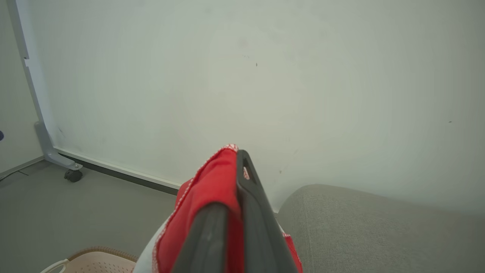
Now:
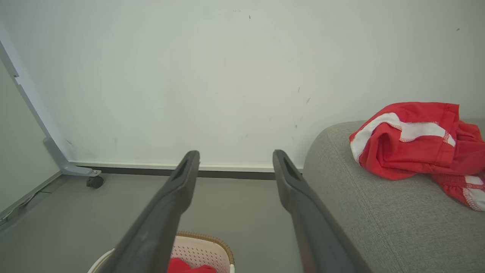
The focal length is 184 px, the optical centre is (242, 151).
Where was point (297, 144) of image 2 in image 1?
[277, 190]
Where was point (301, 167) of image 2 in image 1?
[277, 211]
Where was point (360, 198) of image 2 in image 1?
out of view
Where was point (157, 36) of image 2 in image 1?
[167, 59]
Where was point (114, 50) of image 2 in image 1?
[125, 60]
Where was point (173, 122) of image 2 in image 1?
[164, 139]
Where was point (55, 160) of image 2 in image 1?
[41, 145]
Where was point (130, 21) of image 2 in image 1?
[146, 39]
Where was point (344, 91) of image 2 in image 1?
[331, 153]
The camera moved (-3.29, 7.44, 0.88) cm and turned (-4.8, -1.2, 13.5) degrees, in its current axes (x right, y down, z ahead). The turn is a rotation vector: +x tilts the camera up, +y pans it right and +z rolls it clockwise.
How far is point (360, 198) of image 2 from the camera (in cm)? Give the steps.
Same point in image 1: out of view, so can't triangulate
Estimated depth: about 29.5 cm
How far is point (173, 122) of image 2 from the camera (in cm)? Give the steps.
Same point in image 1: (164, 139)
Lens distortion: small
Without the rotation = (164, 139) rotated by (4.8, 1.2, -13.5) degrees = (166, 142)
Shift in y = 142 - 122 = 20 px
Pixels from centre = 142 - 151 = -9 px
Depth = (focal length * move down - pixels from centre * move ahead) / shift = (184 * 7.44 - (-9) * 0.88) / 20 = (1368.96 - (-7.92)) / 20 = 1376.88 / 20 = 68.8 cm
